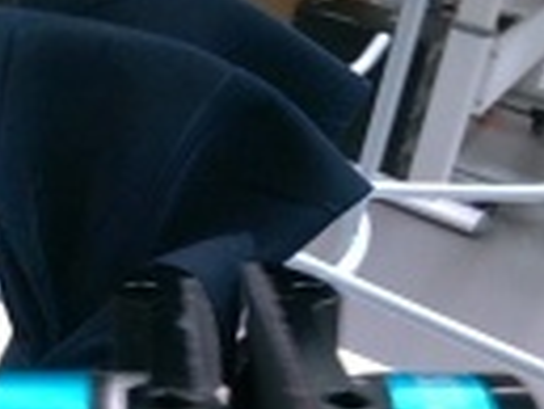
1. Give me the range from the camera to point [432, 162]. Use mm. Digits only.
1971
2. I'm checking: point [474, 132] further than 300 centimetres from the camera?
no
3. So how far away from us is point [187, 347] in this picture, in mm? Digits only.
92
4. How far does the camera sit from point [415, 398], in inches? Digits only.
3.4
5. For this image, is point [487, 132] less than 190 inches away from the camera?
yes
